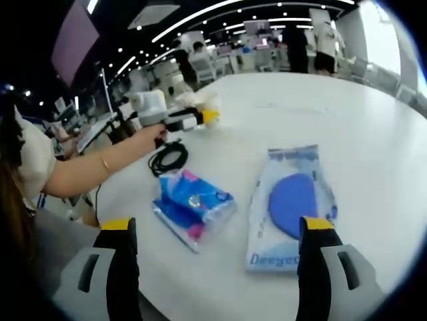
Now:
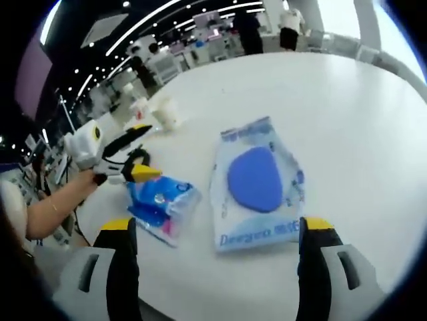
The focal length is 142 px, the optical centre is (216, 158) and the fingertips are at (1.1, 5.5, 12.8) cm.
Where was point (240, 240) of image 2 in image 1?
[271, 263]
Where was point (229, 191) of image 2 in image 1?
[269, 212]
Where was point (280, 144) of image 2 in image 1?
[322, 175]
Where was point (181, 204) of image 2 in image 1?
[217, 214]
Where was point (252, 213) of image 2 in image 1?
[287, 238]
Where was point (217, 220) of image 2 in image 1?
[252, 238]
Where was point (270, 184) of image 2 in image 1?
[308, 213]
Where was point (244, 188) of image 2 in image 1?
[283, 211]
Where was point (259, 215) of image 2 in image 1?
[293, 241]
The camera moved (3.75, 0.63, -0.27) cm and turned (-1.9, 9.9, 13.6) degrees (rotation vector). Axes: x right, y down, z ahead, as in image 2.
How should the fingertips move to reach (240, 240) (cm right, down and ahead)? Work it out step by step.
Match in image 1: (271, 263)
Lens distortion: too large to triangulate
Estimated depth ≈ 12.9 cm
Right of the camera ≈ 2.5 cm
Down from the camera ≈ 8.7 cm
Offset = (right, down, depth) − fingertips = (2.5, 8.7, 12.9) − (1.1, 5.5, 12.8) = (1.4, 3.2, 0.1) cm
Between the fingers? no
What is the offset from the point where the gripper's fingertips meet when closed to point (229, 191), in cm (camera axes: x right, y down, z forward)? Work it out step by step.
Match in image 1: (269, 212)
Lens distortion: too large to triangulate
Estimated depth ≈ 18.9 cm
Right of the camera ≈ 1.9 cm
Down from the camera ≈ 4.6 cm
Offset = (right, down, depth) − fingertips = (1.9, 4.6, 18.9) − (1.1, 5.5, 12.8) = (0.8, -0.9, 6.1) cm
Between the fingers? no
